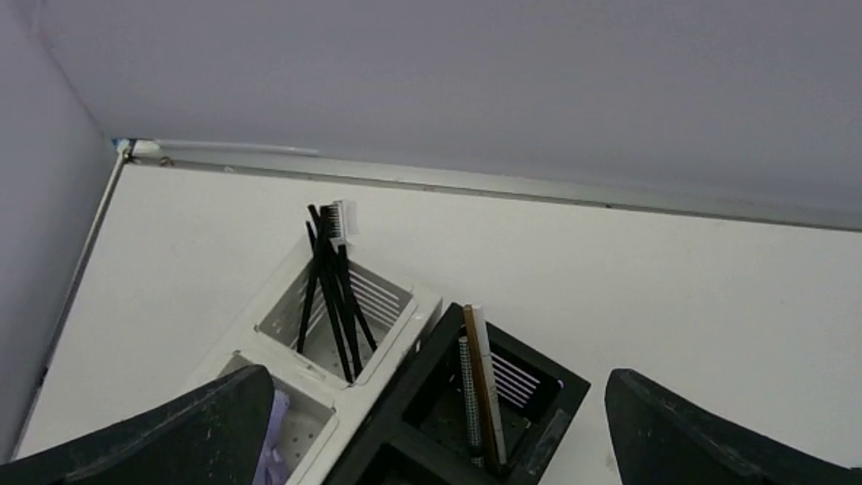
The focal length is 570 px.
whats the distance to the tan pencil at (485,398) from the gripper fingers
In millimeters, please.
249 mm
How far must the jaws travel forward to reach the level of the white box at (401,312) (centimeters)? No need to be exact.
18 cm
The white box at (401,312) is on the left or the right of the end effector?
left
